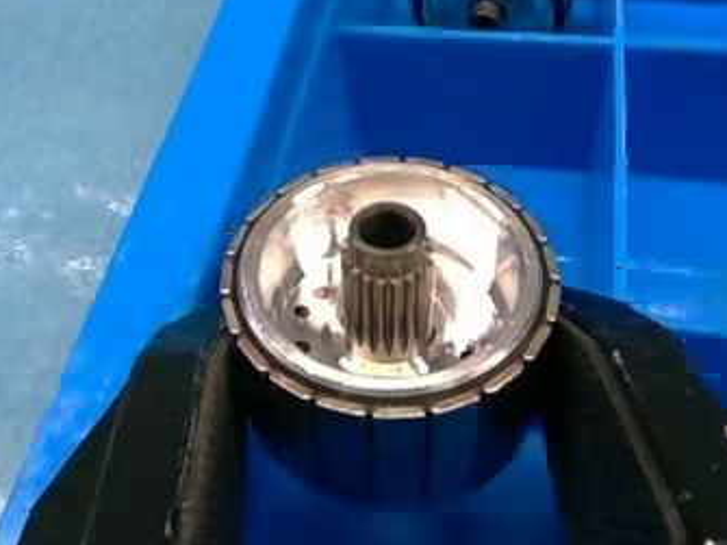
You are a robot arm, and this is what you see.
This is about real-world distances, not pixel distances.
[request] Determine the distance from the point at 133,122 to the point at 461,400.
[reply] About 15 centimeters.
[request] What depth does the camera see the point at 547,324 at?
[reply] I'd estimate 9 centimeters.
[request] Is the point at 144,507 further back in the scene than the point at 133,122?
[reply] No.
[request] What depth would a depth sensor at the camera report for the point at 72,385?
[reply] The camera is 10 centimeters from the point at 72,385.
